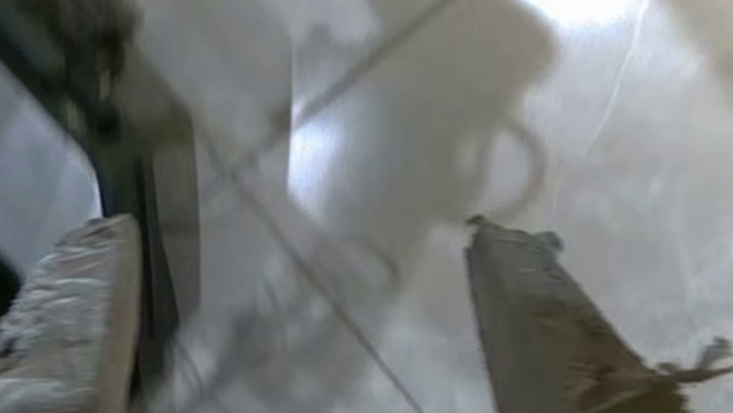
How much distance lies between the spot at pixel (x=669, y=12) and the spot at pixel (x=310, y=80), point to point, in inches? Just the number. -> 10.2
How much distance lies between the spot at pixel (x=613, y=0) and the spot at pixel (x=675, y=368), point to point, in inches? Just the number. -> 11.4
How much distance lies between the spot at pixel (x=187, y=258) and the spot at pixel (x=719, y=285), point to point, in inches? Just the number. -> 17.0
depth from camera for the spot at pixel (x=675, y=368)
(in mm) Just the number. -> 703
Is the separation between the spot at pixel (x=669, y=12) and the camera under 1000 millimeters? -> Yep.
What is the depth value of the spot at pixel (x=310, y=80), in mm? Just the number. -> 684
